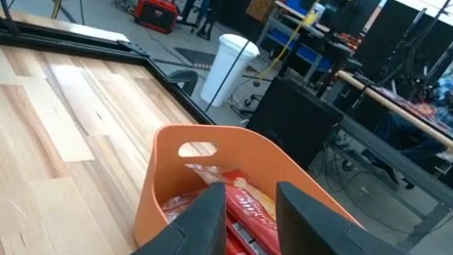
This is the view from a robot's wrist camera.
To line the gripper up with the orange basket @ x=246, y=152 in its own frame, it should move 1.9 cm right and 11.2 cm down.
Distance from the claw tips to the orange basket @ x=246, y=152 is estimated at 31.5 cm.
